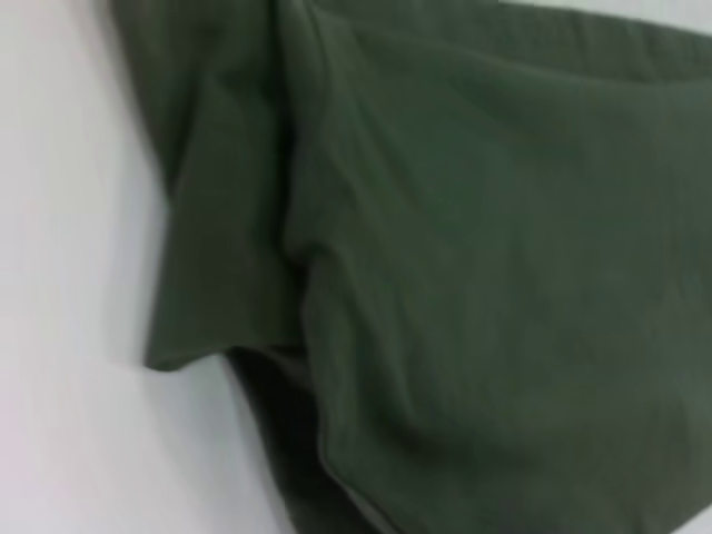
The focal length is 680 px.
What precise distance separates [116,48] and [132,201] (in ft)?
0.184

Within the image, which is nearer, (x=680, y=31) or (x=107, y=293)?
(x=107, y=293)

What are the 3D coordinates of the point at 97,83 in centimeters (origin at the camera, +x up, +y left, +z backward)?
(6.3, 8.5, -23.1)

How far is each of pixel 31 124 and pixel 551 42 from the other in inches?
11.37

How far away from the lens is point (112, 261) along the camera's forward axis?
0.724 feet

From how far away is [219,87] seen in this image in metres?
0.258

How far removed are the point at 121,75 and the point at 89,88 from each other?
0.044 feet

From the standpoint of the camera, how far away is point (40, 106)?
21.9cm

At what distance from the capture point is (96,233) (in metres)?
0.220

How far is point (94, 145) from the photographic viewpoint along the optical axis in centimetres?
22.6

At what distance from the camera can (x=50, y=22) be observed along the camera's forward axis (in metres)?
0.226

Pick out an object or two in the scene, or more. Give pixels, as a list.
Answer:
- shirt (467, 278)

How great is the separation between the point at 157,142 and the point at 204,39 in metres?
0.049

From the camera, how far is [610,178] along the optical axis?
15.09 inches

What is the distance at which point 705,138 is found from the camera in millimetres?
441

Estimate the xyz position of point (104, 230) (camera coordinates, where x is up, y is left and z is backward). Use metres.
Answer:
(0.013, 0.079, -0.221)
